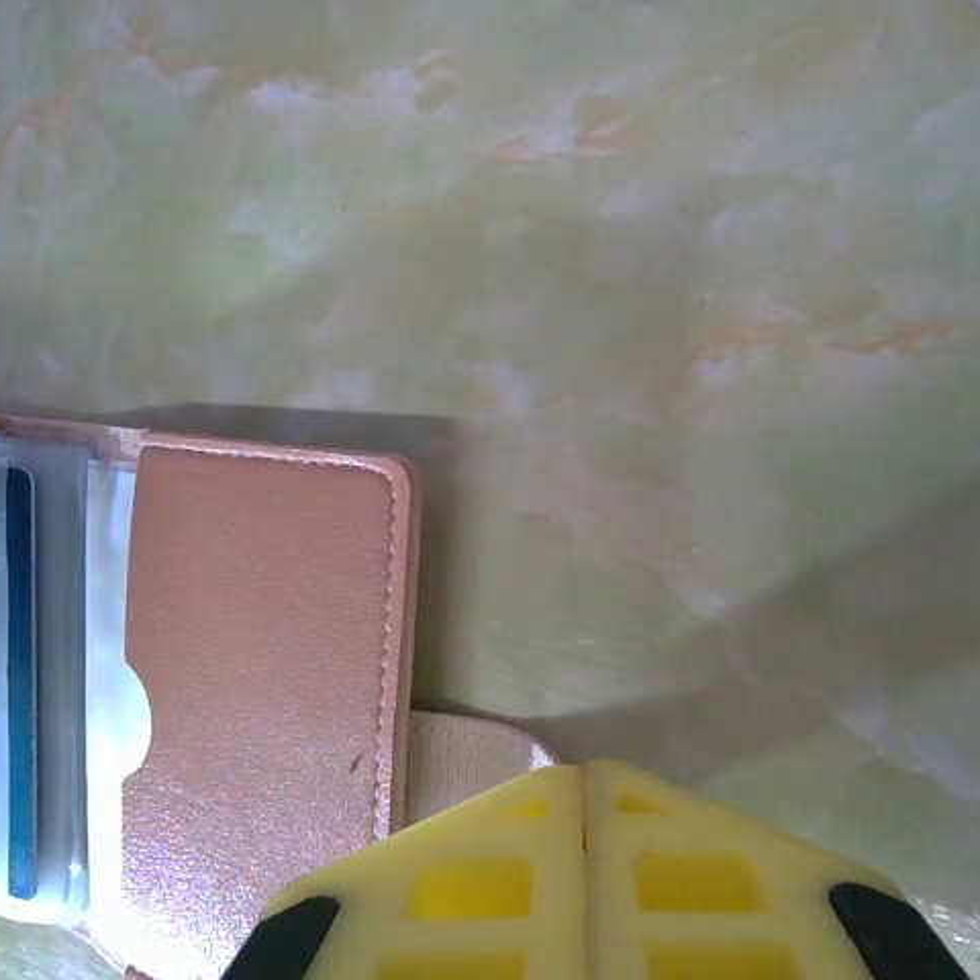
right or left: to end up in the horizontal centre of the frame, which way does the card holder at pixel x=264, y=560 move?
right
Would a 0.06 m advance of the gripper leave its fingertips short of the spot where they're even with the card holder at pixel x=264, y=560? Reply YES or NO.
NO
